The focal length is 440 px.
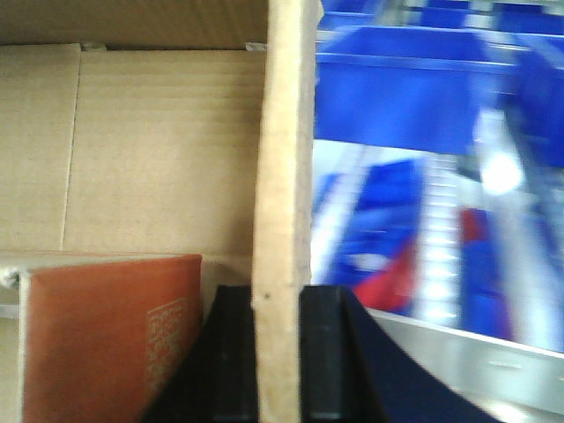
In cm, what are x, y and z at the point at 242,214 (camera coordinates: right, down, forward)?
(-2.6, 1.0, 27.7)

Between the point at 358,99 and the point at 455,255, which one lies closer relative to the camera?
the point at 455,255

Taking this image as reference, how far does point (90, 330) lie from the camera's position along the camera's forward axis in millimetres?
114

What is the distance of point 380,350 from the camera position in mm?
83

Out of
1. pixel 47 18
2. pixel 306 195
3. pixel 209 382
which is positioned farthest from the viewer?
pixel 47 18

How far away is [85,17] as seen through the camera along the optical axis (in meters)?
0.257

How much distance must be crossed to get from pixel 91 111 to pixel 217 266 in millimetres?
132

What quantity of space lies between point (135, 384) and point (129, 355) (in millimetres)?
11

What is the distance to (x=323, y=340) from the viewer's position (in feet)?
0.293

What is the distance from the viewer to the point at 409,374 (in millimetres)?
75

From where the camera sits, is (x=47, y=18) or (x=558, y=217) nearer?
(x=47, y=18)

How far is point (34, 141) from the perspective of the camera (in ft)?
0.966

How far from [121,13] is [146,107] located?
0.182 feet

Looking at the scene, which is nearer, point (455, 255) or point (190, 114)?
point (190, 114)

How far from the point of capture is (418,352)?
386 mm

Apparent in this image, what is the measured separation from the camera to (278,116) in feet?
0.292

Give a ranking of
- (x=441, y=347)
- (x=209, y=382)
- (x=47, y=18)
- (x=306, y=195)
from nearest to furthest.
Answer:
(x=209, y=382)
(x=306, y=195)
(x=47, y=18)
(x=441, y=347)

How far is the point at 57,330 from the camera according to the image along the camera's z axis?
10.0cm

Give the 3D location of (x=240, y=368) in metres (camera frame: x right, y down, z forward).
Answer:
(-0.008, 0.032, 0.082)

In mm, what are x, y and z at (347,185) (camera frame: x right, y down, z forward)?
(109, -23, 728)

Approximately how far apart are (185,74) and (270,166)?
0.703ft

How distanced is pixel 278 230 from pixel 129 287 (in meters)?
0.072

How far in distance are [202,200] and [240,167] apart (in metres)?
0.032
